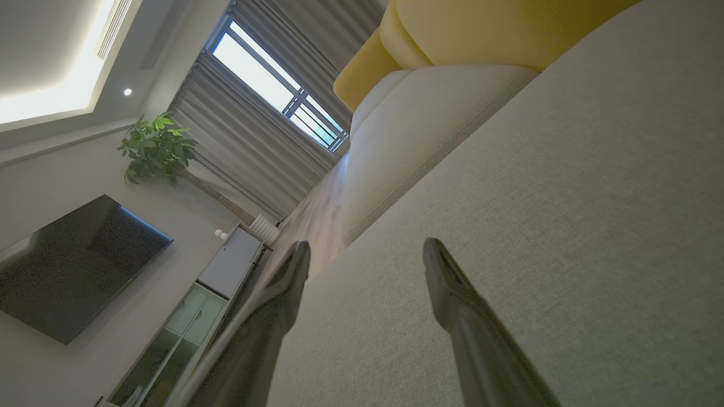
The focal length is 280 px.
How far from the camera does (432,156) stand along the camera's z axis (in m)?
0.57

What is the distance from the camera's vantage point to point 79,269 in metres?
1.99

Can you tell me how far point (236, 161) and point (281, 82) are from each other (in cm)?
124.4

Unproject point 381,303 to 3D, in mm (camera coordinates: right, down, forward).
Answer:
(20, 80, 285)

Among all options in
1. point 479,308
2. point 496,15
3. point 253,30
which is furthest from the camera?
point 253,30

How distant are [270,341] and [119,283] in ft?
9.29

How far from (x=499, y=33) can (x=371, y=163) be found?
15.94 inches

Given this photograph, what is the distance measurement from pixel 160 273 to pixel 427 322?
3.01m

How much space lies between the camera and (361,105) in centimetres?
221.0

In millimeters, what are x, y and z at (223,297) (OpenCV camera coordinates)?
(-1201, 617, 2402)

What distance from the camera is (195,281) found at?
91.16 inches

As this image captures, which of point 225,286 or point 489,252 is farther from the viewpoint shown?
point 225,286

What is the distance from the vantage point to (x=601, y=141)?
21.1cm

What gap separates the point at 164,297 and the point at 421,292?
9.412 ft

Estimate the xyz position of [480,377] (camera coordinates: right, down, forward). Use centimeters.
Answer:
(2.6, 3.3, 6.0)

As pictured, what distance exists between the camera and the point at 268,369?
69 mm

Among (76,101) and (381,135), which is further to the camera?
(76,101)

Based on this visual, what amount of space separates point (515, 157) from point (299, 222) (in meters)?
2.95

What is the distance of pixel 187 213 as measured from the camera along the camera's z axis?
3172 millimetres

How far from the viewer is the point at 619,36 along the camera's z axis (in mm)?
289

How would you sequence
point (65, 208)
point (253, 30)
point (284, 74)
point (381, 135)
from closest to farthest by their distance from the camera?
point (381, 135), point (65, 208), point (253, 30), point (284, 74)

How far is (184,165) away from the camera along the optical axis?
10.427 feet

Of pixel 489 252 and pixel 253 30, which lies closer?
pixel 489 252
